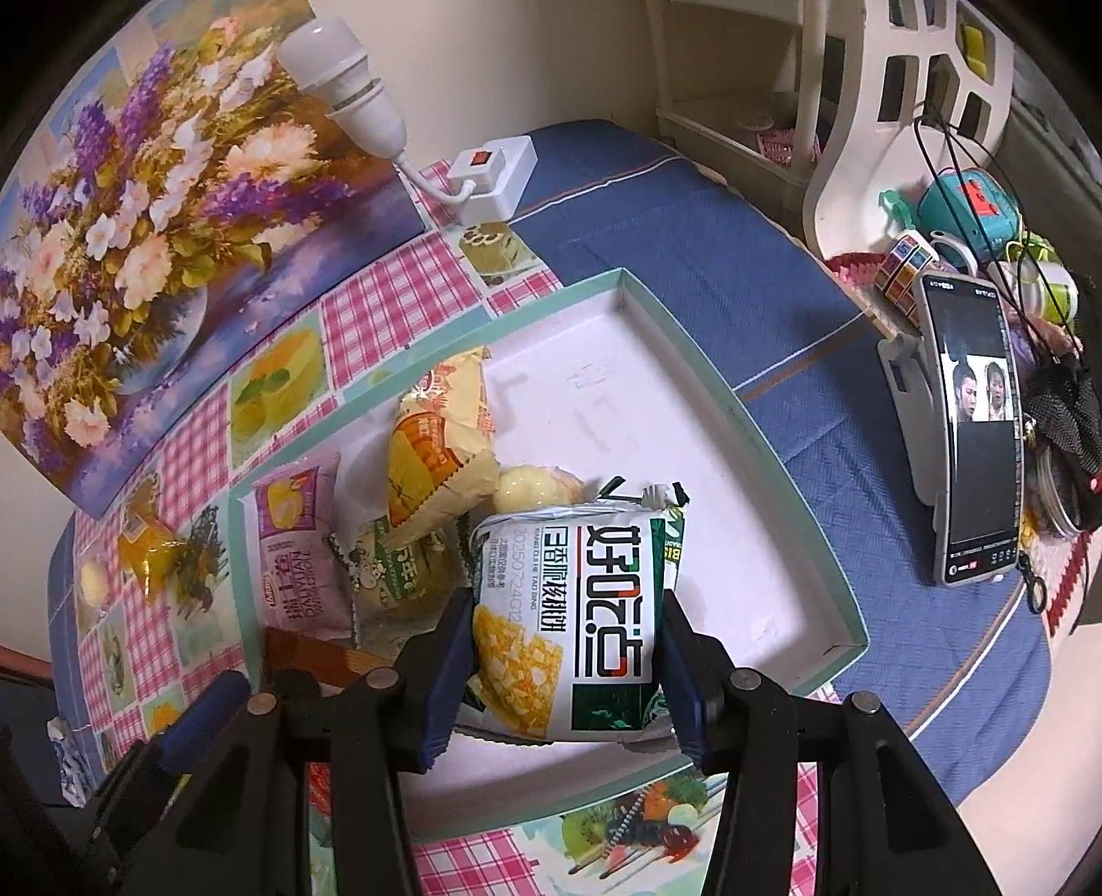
Input: Does the white-and-green biscuit packet seen at (575, 620) fit in 3.4 cm of space side to side?
Output: nope
Input: Quick check: how far is the white-and-green biscuit packet seen at (575, 620) from the teal-rimmed white tray seen at (786, 487)? Roughly is fine. Reply in plain English.
Output: Looks like 12 cm.
Input: I need to know which of the white-and-green biscuit packet seen at (575, 620) and the teal-rimmed white tray seen at (786, 487) is farther from the camera. Reply in plain English.
Output: It would be the teal-rimmed white tray.
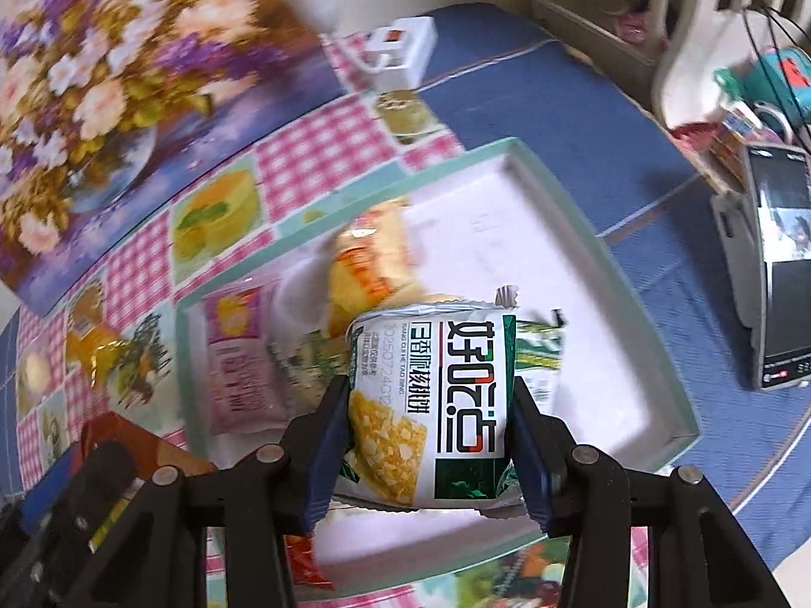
Input: Does the green-and-white walnut-cake packet seen at (435, 404) fit in 2 cm of space side to side?
Output: nope
Input: Quick check: how far is the green-and-white walnut-cake packet seen at (435, 404) from the pink packet seen at (237, 362)? Roughly is fine. Reply in plain English.
Output: Looks like 15 cm.
Input: I need to know which of the green-and-white walnut-cake packet seen at (435, 404) and the orange packet seen at (366, 272) is farther from the camera. Reply in plain English.
Output: It would be the orange packet.
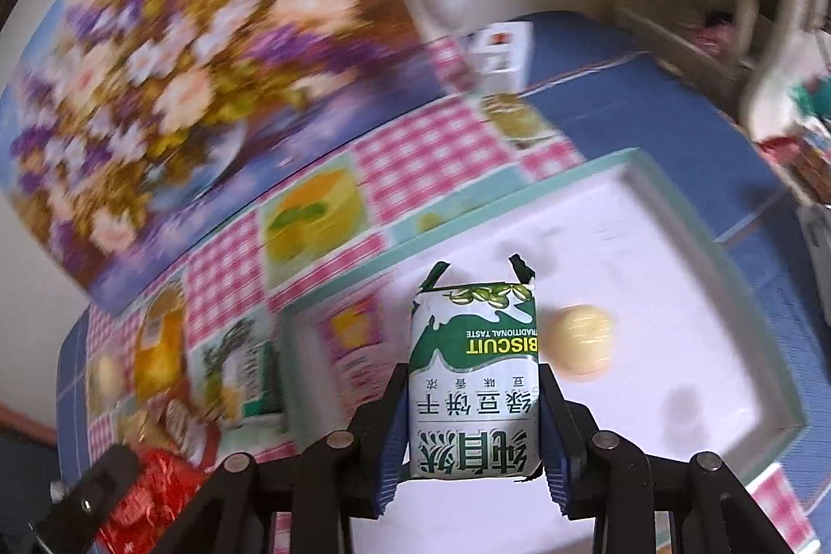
Input: Does the green-and-white biscuit packet seen at (474, 380) fit in 8 cm of space side to side?
Output: yep
Input: Quick check: how far is the green-and-white biscuit packet seen at (474, 380) from the pale round bun seen at (579, 343)? Roughly is fine. Reply in plain English.
Output: Looks like 9 cm.
Input: I need to know which of the pale round bun seen at (579, 343) and the green-and-white biscuit packet seen at (474, 380) is farther from the camera. Reply in plain English.
Output: It would be the pale round bun.
